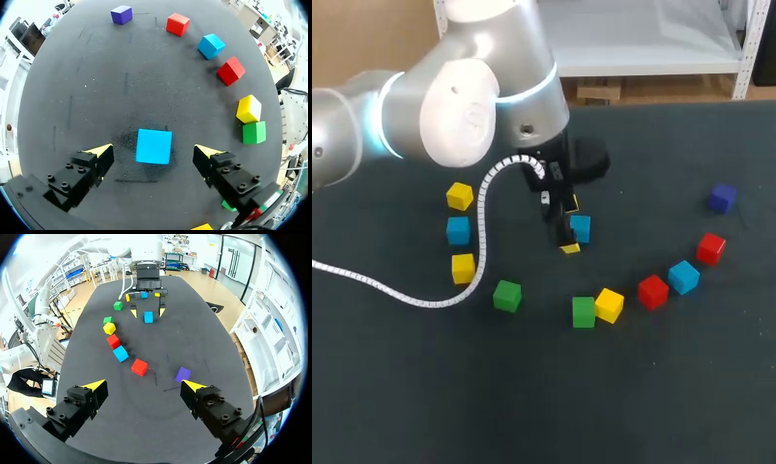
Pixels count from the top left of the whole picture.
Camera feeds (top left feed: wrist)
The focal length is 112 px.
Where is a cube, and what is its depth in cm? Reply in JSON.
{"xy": [153, 145], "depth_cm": 9.4}
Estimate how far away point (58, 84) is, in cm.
13.5
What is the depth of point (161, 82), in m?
0.141
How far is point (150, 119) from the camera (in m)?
0.129
